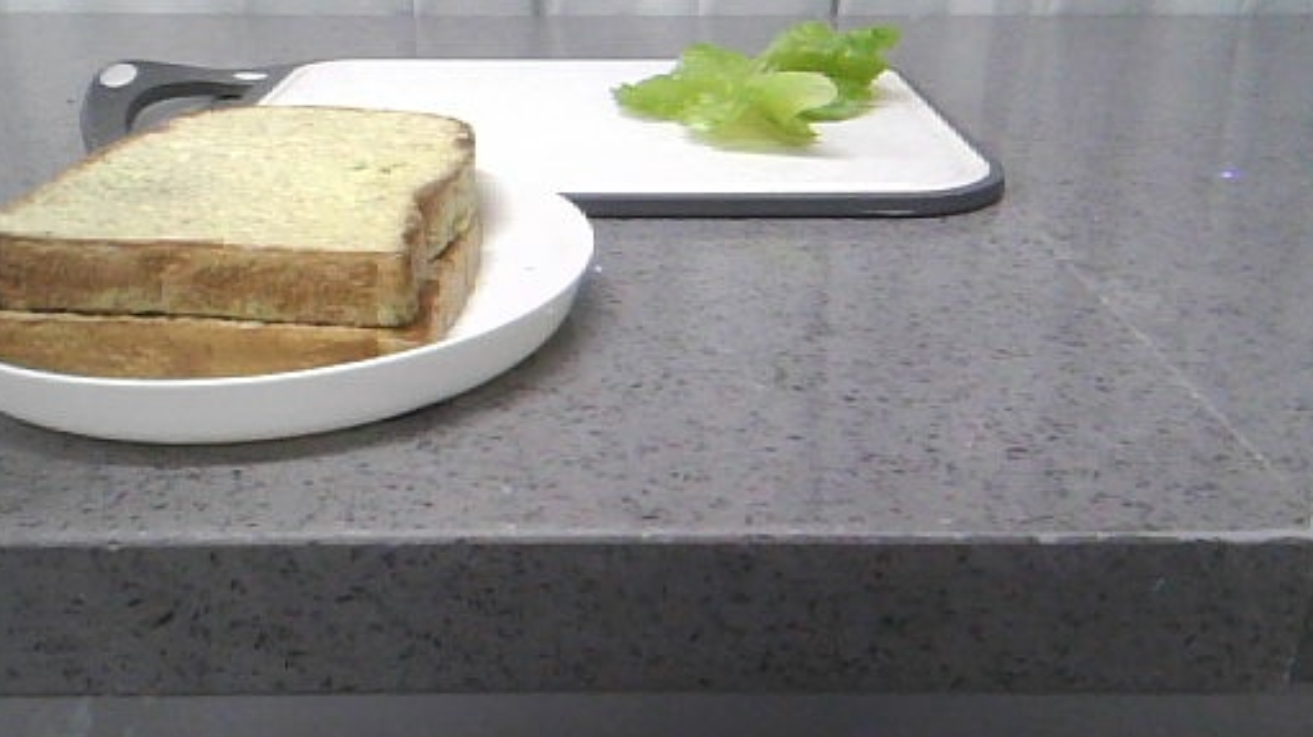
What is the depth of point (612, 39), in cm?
85.4
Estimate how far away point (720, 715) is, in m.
0.301
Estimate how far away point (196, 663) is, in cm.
27.0
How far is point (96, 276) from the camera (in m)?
0.301
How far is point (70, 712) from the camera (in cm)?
29.7
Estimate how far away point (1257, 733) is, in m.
0.306
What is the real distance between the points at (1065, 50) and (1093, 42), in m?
0.019
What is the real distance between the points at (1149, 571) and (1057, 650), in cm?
2.6
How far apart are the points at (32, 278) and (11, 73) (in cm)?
65.8
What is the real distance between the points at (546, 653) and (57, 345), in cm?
14.0
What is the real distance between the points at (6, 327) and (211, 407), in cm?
6.9
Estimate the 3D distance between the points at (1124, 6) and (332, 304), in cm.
72.4
